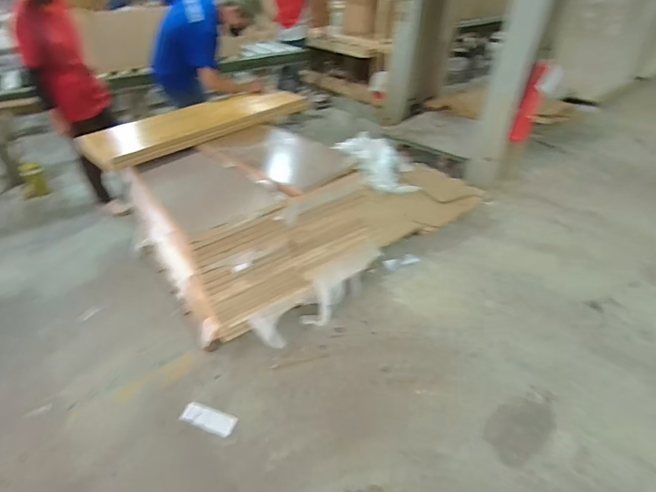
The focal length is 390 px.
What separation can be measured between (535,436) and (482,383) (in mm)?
232

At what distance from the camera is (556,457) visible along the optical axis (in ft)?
4.470

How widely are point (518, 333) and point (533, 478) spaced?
1.923 ft

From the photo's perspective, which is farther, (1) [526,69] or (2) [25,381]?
(1) [526,69]

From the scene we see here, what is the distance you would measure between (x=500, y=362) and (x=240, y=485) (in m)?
1.147

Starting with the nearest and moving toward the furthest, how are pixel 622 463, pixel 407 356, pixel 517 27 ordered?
pixel 622 463 → pixel 407 356 → pixel 517 27

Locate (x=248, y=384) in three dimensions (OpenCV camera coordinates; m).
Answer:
(-0.336, 0.576, 1.578)

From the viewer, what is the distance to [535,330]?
1761 mm

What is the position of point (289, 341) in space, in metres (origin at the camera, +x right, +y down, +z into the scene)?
(-0.188, 0.446, 1.791)

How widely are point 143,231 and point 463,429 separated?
5.934 feet

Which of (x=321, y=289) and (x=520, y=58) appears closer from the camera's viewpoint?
(x=321, y=289)

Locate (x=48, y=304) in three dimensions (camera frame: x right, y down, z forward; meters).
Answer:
(-1.329, 0.280, 1.717)

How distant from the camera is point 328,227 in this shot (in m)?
1.685

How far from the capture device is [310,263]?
5.584 feet

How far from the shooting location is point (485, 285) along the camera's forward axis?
2045mm

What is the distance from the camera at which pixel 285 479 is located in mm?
1320

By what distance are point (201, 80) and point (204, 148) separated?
0.719 m

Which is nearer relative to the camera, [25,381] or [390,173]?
[25,381]

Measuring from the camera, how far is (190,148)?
6.095ft

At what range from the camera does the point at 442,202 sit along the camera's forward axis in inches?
95.42

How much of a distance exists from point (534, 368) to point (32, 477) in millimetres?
1899

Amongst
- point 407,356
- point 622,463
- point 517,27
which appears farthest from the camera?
point 517,27

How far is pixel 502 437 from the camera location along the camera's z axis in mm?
1442
